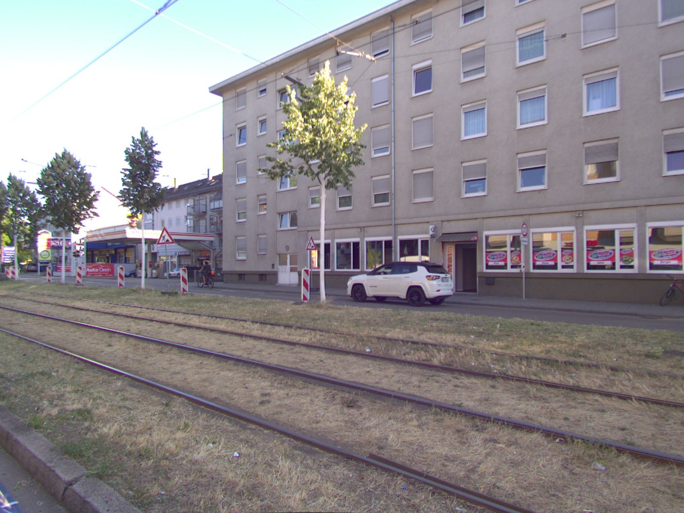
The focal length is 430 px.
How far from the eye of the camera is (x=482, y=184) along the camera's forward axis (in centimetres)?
2055

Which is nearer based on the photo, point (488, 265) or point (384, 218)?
point (488, 265)

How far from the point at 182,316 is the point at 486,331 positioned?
312 inches

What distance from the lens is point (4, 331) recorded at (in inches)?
355

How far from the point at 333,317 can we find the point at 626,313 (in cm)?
992

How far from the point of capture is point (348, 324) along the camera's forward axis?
996 centimetres

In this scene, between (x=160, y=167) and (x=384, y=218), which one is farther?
(x=384, y=218)

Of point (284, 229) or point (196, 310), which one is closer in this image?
point (196, 310)

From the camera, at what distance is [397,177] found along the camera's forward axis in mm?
22949

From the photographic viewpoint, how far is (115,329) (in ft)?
30.2

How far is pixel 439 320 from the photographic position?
10350mm

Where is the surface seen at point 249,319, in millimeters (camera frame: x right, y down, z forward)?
(-2440, 1606, 11082)

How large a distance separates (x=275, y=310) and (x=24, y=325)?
6.39m

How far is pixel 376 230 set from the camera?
934 inches

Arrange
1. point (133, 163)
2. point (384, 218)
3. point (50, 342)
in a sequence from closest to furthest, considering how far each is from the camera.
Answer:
point (50, 342) → point (133, 163) → point (384, 218)

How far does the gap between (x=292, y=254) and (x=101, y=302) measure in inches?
512

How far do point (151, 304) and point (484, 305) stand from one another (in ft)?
41.6

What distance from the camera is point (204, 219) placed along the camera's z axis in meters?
58.8

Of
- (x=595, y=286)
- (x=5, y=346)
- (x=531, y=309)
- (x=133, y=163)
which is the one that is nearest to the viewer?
(x=5, y=346)

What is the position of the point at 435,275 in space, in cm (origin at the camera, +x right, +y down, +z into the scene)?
(331, 64, 1544)

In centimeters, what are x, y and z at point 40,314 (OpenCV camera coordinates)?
(-901, 169, 1217)

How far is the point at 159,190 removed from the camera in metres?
19.3

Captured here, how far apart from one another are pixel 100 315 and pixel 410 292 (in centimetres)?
1034
